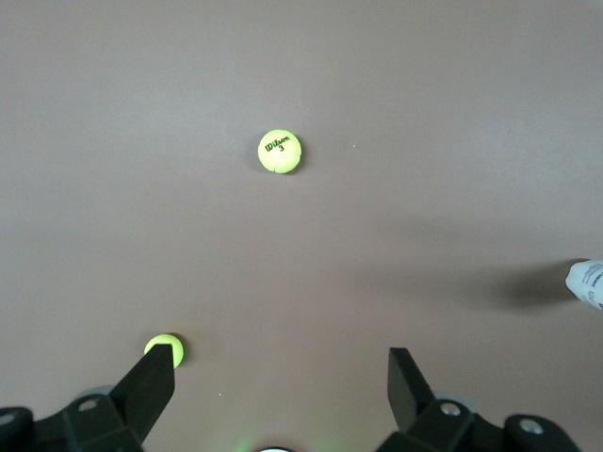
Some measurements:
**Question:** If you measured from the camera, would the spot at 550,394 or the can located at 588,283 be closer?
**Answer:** Looks like the can located at 588,283.

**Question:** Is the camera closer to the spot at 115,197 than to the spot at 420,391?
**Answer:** No.

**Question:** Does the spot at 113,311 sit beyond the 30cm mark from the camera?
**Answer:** Yes.

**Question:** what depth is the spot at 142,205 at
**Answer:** It's roughly 65.1cm from the lens.

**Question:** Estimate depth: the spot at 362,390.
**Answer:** The camera is 68.6cm from the spot at 362,390.

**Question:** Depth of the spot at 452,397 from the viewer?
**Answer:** It's roughly 67.6cm from the lens.

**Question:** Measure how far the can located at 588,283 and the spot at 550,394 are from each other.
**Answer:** It's about 23.9cm.

